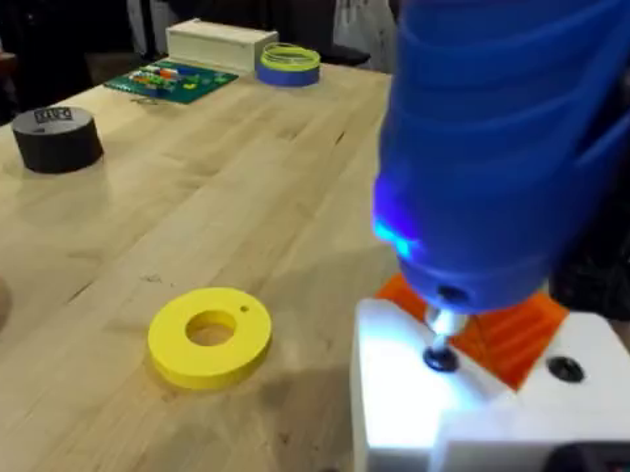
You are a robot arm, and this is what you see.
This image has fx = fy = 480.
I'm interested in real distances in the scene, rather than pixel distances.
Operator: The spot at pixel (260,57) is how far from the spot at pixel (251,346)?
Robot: Approx. 70.8 centimeters
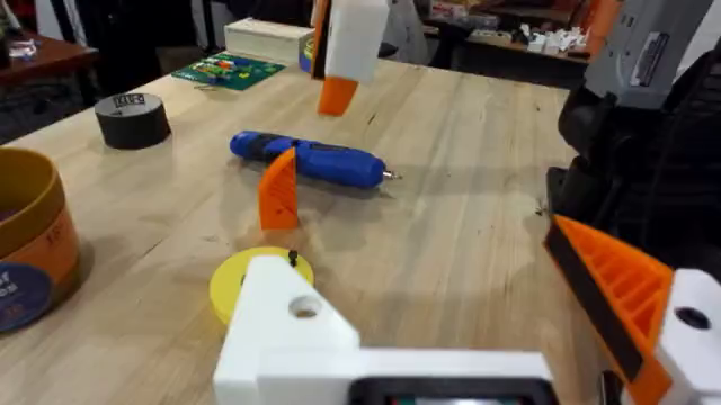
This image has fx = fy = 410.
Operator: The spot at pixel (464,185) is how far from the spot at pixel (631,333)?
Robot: Approx. 40.0 centimeters
